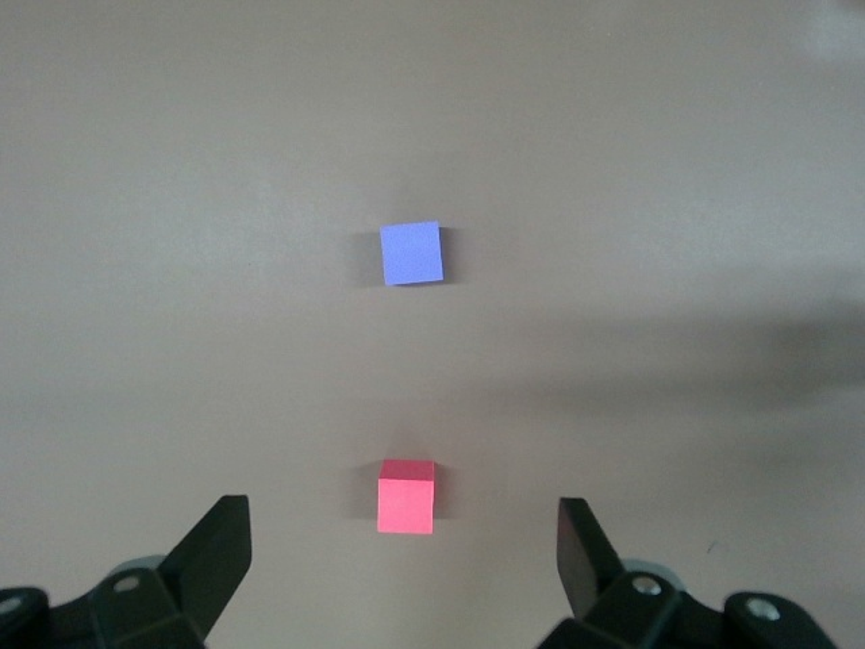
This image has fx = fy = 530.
- how much further does the gripper need to advance to be level with the purple-blue cube at [410, 244]
In centimeters, please. Number only.
= 38.5
- Along the gripper's forward direction, how far do the fingertips have left to the block at [407, 480] (centimeters)? Number only.
= 39.5
- Is the gripper lined up with the purple-blue cube at [410, 244] to within 5 cm?
= No
